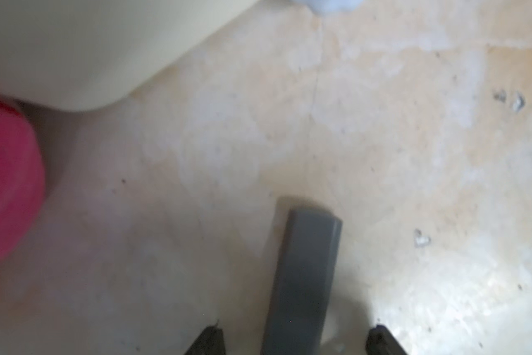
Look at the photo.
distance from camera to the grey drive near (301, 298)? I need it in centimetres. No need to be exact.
9 centimeters
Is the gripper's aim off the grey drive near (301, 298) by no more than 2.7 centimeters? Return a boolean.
true
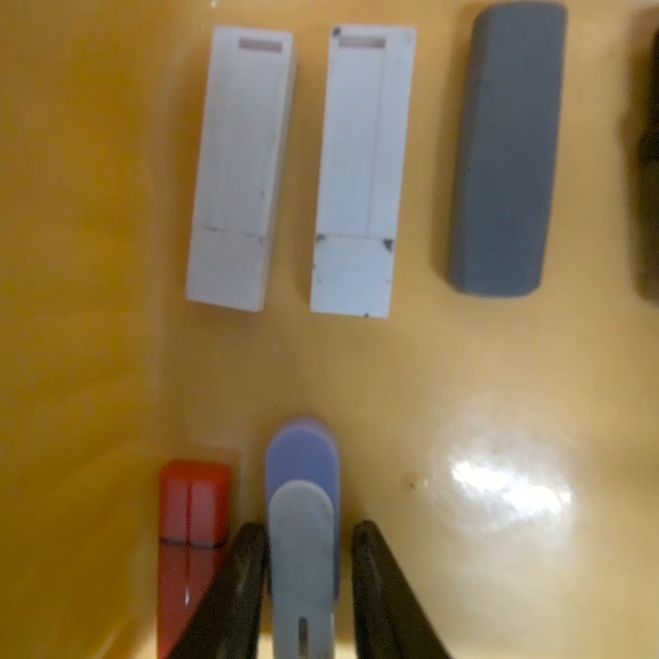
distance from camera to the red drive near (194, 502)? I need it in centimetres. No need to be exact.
9 centimeters
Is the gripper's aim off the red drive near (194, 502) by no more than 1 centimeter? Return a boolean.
false
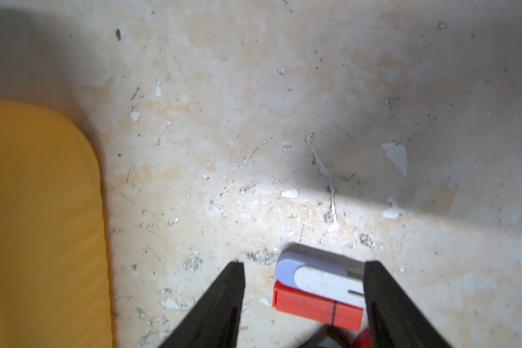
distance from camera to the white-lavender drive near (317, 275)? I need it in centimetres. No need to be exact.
14 centimeters
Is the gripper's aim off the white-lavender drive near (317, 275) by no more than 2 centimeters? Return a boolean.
false
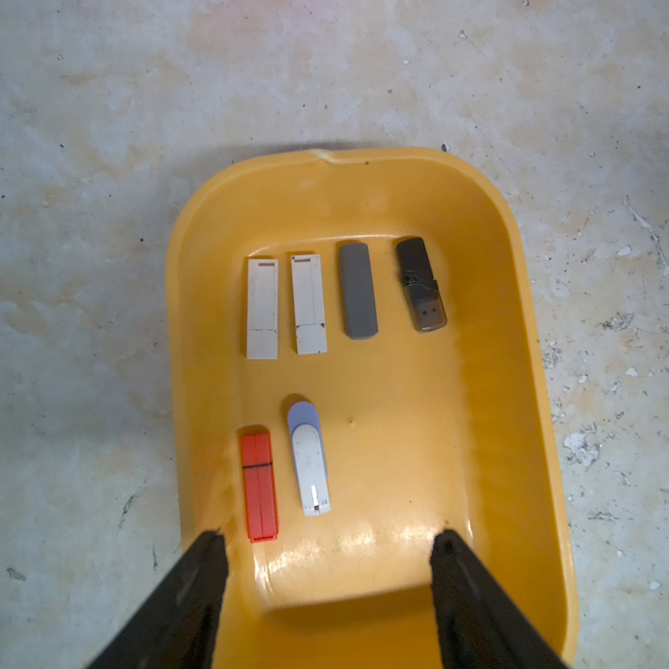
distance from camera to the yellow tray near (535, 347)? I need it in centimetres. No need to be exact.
17 centimeters
